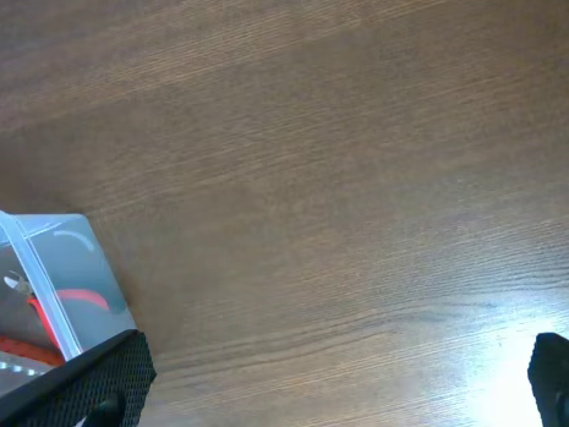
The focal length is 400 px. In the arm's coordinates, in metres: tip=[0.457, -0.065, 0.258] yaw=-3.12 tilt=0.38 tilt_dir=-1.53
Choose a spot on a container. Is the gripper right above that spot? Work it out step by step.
Container: at (31, 248)
Going straight down, the gripper lands at: (340, 229)
Gap right in the image: about -0.213 m
Gap up in the image: about -0.004 m
Image right, in the arm's axes = (cos(yaw), sin(yaw)) = (cos(-3.12), sin(-3.12)) = (-1.000, -0.022)
Image up, in the arm's axes = (-sin(yaw), cos(yaw)) = (0.022, -1.000)
Move = gap right * image right + gap up * image up = -0.213 * (-1.000, -0.022) + (-0.004) * (0.022, -1.000) = (0.213, 0.009) m
Target = tip + move = (0.457, -0.065) + (0.213, 0.009) = (0.670, -0.056) m
Length of the move = sqrt(0.213^2 + 0.009^2) = 0.213 m
Lined up (within 0.02 m)? 0.213 >= 0.02, so no
